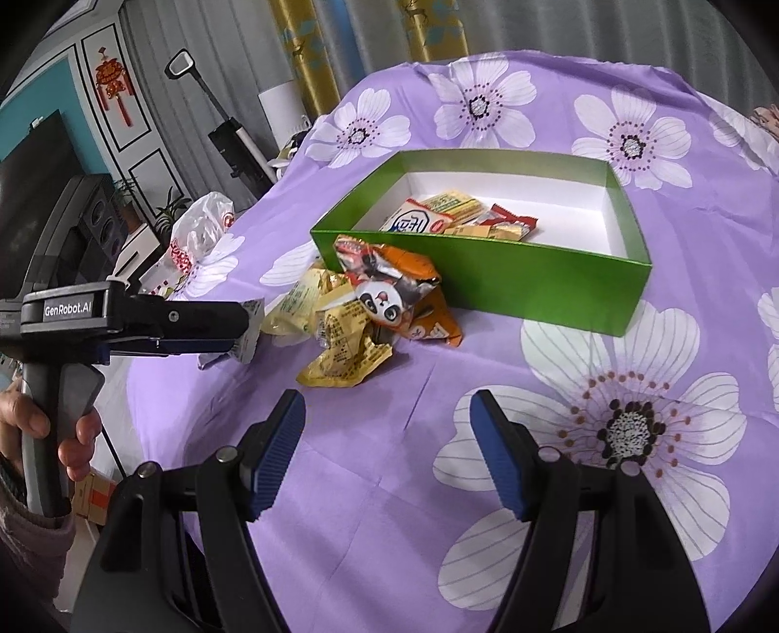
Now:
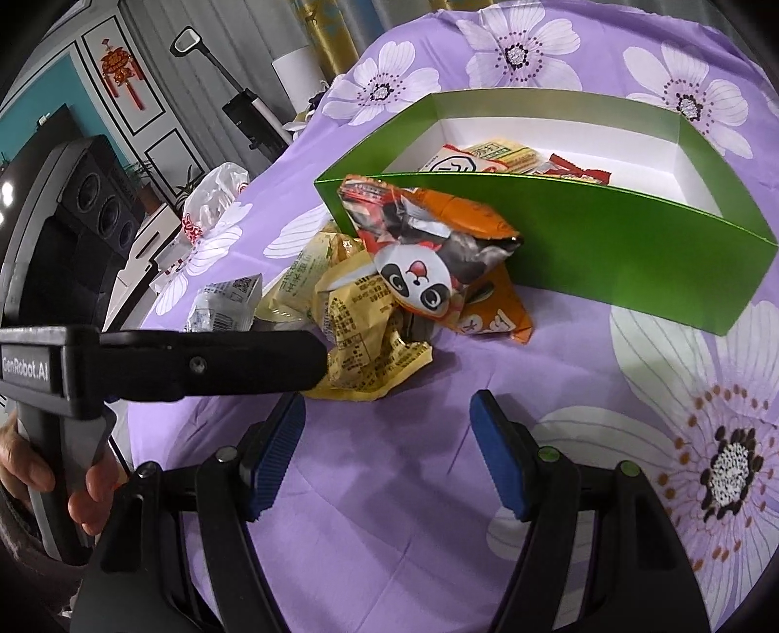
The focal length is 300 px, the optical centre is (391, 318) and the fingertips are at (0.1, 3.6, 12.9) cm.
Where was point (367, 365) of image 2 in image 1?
[349, 359]
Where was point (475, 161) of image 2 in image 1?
[429, 215]
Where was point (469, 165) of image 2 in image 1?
[424, 218]
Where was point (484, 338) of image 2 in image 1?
[428, 343]
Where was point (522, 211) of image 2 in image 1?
[453, 259]
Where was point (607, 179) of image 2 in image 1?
[534, 224]
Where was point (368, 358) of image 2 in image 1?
[350, 354]
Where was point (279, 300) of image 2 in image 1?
[279, 318]
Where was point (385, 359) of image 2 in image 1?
[361, 356]
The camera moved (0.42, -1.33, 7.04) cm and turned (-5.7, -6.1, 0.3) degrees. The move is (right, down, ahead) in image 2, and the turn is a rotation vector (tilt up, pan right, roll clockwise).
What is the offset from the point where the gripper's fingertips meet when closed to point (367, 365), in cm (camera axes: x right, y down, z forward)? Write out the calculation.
Match in image 1: (349, 359)
Lens distortion: small
With the camera's turn undone = (349, 359) rotated by (5.7, 6.1, -0.3) degrees = (382, 329)
Disparity in y = 329 - 365 = -36 px
Pixels from centre = 329 - 318 = 11 px
Depth = (focal length × move down - pixels from centre × move ahead) / disparity = (300 × (-1.33) - 11 × 7.04) / (-36) = (-399 - 77.44) / (-36) = -476.44 / (-36) = 13.2 cm
Right of the camera = (x - centre x) × depth / focal length = (367 - 391) × 13.2 / 300 = -1.1 cm
Down from the camera = (y - centre y) × depth / focal length = (365 - 318) × 13.2 / 300 = 2.1 cm
From the fingertips = (right, down, depth) - fingertips = (-1.1, 2.1, 13.2) - (0.1, 3.6, 12.9) = (-1.2, -1.5, 0.3) cm
Is that point where the fingertips would close? maybe
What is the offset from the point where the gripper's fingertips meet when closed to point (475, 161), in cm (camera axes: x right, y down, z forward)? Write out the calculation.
Match in image 1: (429, 215)
Lens distortion: too large to triangulate
Estimated depth ≈ 19.3 cm
Right of the camera ≈ 6.2 cm
Down from the camera ≈ -11.5 cm
From the fingertips = (right, down, depth) - fingertips = (6.2, -11.5, 19.3) - (0.1, 3.6, 12.9) = (6.1, -15.1, 6.4) cm
Is that point where the fingertips would close? no
